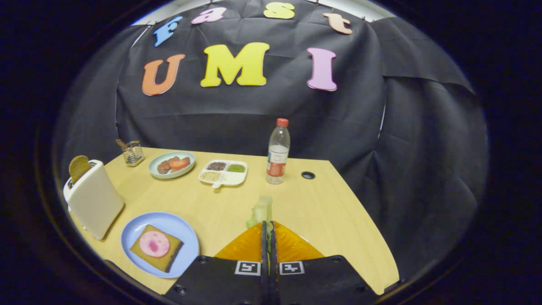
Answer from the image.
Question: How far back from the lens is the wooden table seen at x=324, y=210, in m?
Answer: Around 0.37 meters.

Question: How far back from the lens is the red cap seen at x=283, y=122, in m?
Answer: Around 0.41 meters.

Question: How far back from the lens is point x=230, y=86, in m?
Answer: Around 0.67 meters.

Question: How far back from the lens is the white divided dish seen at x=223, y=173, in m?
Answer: Around 0.49 meters.

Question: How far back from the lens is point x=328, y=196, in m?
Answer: Around 0.42 meters.

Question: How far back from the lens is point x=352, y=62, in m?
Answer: Around 0.60 meters.

